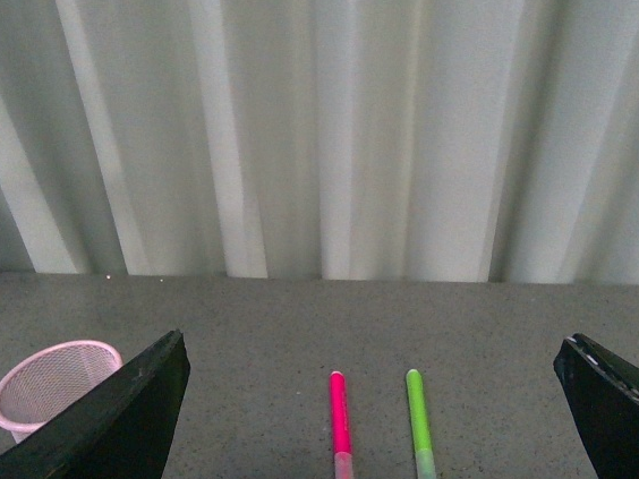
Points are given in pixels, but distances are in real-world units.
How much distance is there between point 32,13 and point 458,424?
658 mm

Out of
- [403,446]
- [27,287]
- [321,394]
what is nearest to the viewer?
[403,446]

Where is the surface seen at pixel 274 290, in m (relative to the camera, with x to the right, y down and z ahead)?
(-0.062, 0.071, 0.631)

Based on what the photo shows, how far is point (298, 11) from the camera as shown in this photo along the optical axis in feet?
1.72

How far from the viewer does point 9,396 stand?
1.105 ft

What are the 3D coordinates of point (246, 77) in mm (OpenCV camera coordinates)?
(-85, -189, 529)

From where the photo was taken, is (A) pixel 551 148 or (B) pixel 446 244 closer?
(A) pixel 551 148

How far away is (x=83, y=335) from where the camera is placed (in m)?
0.55

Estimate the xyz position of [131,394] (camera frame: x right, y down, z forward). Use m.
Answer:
(-0.032, 0.027, 0.077)

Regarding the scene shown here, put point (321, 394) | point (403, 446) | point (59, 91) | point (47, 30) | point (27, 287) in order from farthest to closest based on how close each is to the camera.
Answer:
point (27, 287) > point (59, 91) > point (47, 30) > point (321, 394) > point (403, 446)

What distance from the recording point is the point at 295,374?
0.49 meters

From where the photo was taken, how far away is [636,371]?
8.1 centimetres

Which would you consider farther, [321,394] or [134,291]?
[134,291]

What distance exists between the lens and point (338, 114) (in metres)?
0.55

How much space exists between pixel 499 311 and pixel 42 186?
62.5cm

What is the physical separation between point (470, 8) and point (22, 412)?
22.10 inches

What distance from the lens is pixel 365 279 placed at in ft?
2.20

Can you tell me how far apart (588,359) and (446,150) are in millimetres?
507

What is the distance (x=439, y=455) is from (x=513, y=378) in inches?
5.34

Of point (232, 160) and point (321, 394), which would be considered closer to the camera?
point (321, 394)

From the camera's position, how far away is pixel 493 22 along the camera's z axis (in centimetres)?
47.4

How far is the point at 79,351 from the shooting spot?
1.239 ft

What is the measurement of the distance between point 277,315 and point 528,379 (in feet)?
0.99
